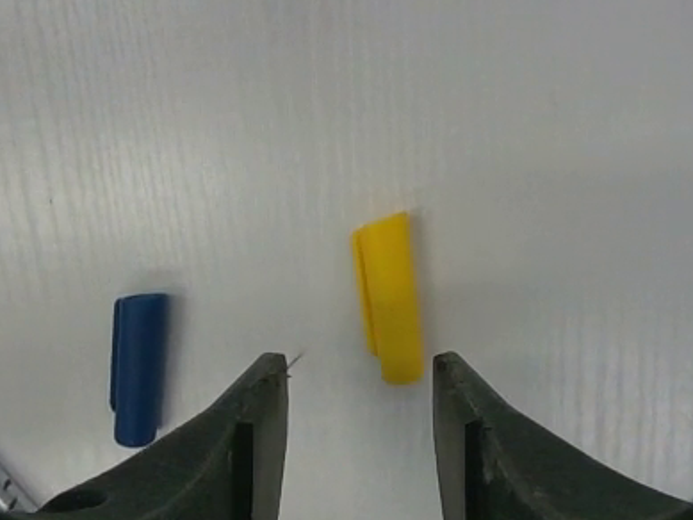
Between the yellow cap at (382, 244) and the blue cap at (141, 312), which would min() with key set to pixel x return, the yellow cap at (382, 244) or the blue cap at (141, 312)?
the blue cap
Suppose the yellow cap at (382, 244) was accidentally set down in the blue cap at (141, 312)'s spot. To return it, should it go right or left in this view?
right
